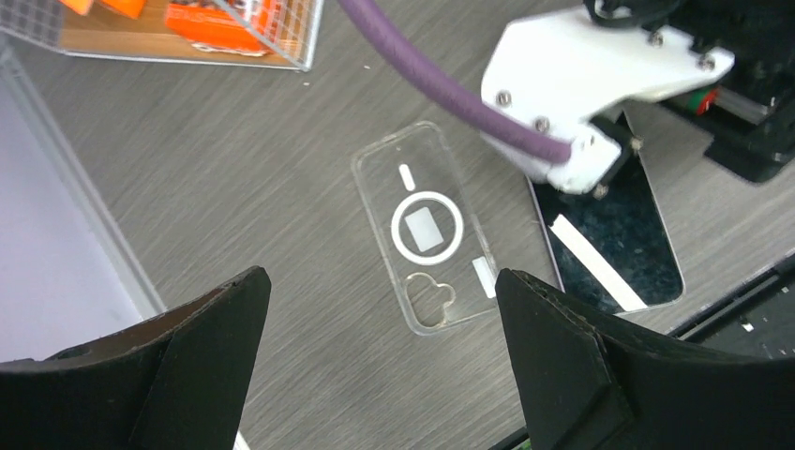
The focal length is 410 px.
Operator: If the gripper were to line up with the phone at pixel (614, 258), would it shift left or right?
Robot: right
Operator: Given the gripper's current pointing direction, how far ahead of the fingertips is the phone at pixel (614, 258), in cm? Leave out the unit.
Robot: 7.0
